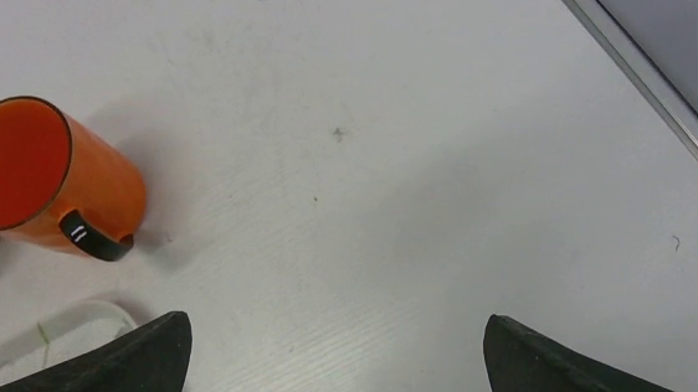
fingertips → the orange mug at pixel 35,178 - 0.252 m
